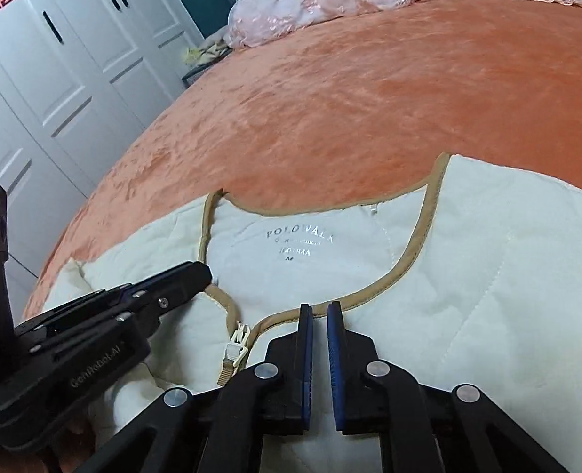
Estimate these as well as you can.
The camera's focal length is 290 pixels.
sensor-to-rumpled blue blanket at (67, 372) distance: No rumpled blue blanket in view.
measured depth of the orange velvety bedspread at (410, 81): 24.3cm.
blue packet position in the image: Not in frame.
